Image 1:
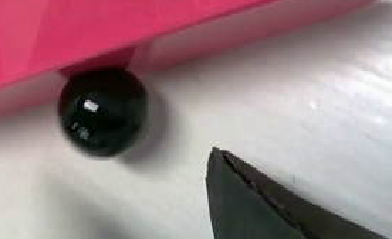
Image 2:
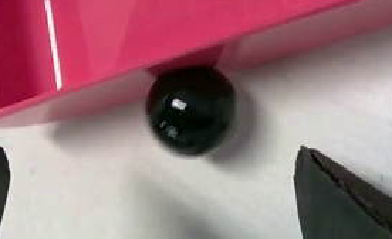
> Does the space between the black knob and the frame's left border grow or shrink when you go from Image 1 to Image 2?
grow
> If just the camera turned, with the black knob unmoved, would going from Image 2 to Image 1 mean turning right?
yes
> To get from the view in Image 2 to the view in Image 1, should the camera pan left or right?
right
